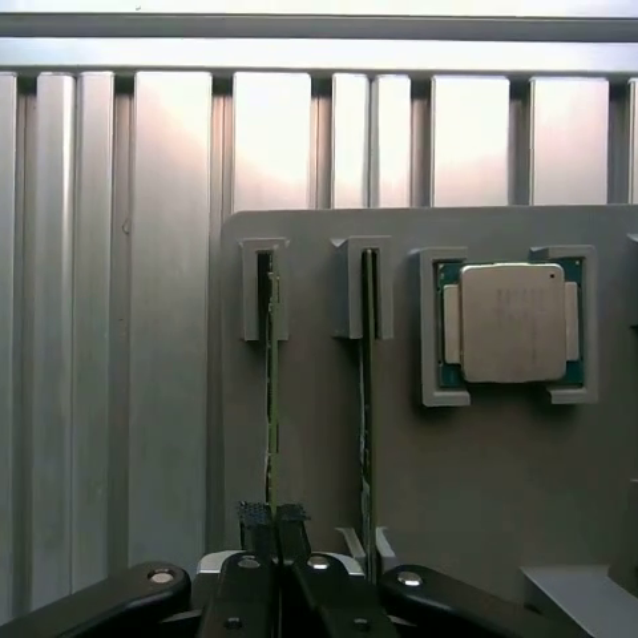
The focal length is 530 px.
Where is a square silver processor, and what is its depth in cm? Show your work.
Pixel: (515, 322)
Opposite edges: (513, 263), (515, 381)
Span in the image = √((515 − 513)² + (381 − 263)²) = 118 px
Physical span ≈ 4.3 cm
Distance from the camera = focal length × physical span ÷ span in the image = 530 × 4.3 ÷ 118 = 19.3 cm
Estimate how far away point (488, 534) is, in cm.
20.2
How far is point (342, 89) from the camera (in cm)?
21.0
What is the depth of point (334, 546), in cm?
20.1
